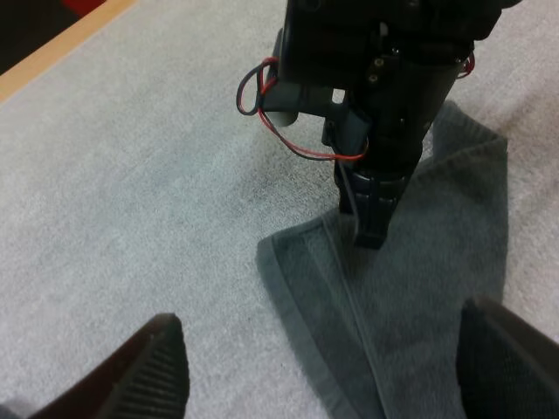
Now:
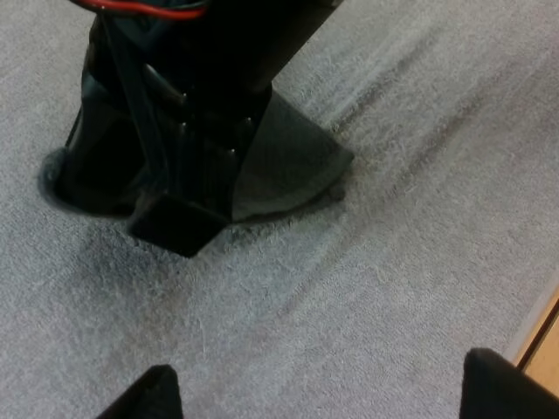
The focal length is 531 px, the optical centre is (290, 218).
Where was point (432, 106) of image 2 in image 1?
[533, 172]
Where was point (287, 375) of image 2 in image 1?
out of view
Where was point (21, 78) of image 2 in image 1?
[164, 160]
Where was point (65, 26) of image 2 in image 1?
[199, 116]
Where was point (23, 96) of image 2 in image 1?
[166, 175]
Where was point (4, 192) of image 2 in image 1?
[150, 255]
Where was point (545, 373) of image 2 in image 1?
out of view
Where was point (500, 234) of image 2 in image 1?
out of view
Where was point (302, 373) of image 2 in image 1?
out of view
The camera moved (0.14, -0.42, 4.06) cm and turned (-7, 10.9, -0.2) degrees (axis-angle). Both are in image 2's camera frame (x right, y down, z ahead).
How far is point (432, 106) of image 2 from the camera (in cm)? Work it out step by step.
In image 1: (533, 172)
Lens distortion: small
With the camera's turn undone = (533, 172) rotated by (7, -10.9, 0.2) degrees = (423, 111)
Disparity in x = 423 − 432 = -9 px, too small to triangulate
Estimated depth ≈ 43.8 cm
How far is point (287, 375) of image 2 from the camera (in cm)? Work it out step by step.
In image 1: out of view, so can't triangulate
Estimated depth ≈ 35.5 cm
